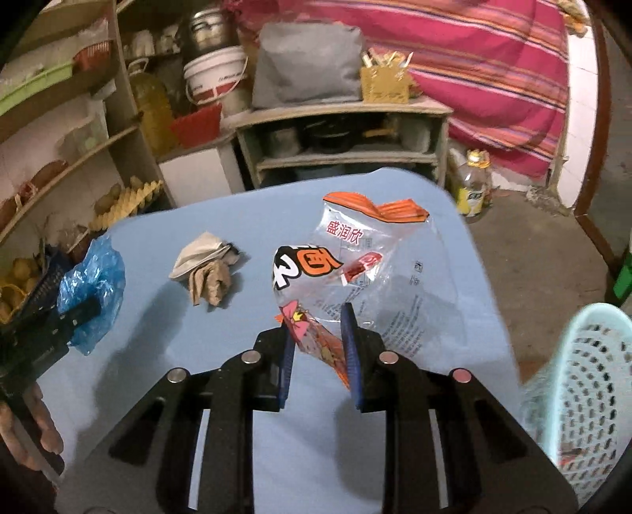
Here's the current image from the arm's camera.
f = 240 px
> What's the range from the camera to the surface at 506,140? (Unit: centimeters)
90.5 centimeters
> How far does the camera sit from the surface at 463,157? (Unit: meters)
0.986 meters
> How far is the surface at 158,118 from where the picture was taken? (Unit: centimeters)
78.4 centimeters
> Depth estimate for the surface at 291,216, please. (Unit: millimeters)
340 millimeters
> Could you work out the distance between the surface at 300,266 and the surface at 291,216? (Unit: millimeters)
232 millimeters
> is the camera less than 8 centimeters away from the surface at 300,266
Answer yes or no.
no
